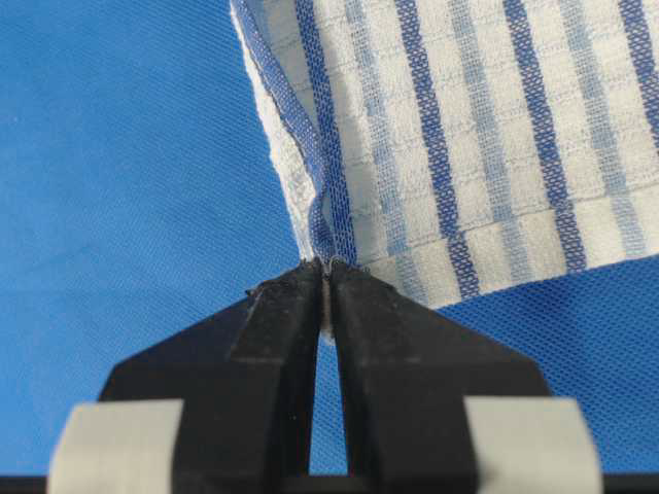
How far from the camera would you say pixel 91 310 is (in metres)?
0.23

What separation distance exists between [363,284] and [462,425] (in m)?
0.06

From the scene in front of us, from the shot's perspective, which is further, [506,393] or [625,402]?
[625,402]

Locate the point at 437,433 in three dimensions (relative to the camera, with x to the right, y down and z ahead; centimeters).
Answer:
(1.3, 2.1, 7.8)

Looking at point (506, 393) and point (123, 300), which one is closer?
point (506, 393)

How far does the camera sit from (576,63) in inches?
6.76

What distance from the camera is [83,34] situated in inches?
8.84

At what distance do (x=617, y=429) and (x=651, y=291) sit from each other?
3.6 cm

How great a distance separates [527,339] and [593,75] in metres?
0.07

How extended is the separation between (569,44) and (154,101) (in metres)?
0.13

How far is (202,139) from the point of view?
0.693 ft

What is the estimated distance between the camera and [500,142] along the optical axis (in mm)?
175

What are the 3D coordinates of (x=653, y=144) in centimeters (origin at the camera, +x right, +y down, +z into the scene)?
(8.2, -2.8, 16.7)

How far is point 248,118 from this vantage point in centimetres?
20.6

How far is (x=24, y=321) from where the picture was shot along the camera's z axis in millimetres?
236

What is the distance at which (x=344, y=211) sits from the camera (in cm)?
18.2

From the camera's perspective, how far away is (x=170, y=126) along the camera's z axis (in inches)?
8.45

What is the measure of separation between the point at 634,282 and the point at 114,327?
0.16 metres

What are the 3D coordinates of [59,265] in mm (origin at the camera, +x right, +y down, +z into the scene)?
(-92, 3, 231)
